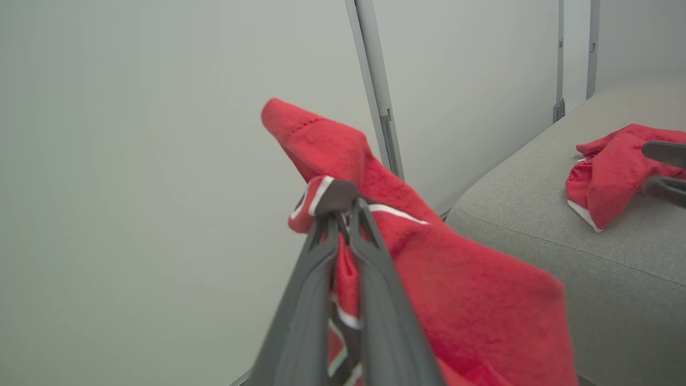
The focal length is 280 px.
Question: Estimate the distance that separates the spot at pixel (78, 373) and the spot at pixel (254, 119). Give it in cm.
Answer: 54 cm

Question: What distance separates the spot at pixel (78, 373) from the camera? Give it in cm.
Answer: 46 cm

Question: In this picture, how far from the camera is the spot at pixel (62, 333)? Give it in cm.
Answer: 44 cm

